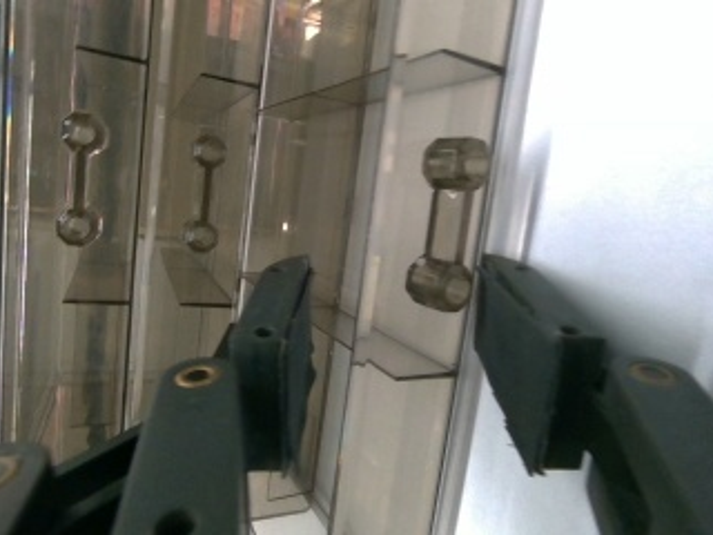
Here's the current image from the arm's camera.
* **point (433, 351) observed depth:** 12.5 centimeters.
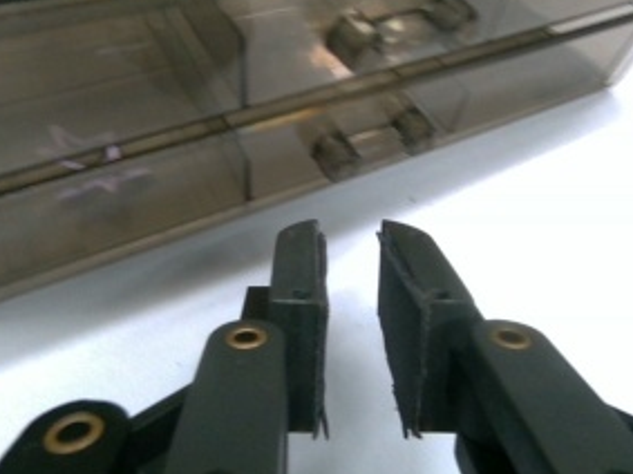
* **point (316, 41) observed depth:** 10.3 centimeters.
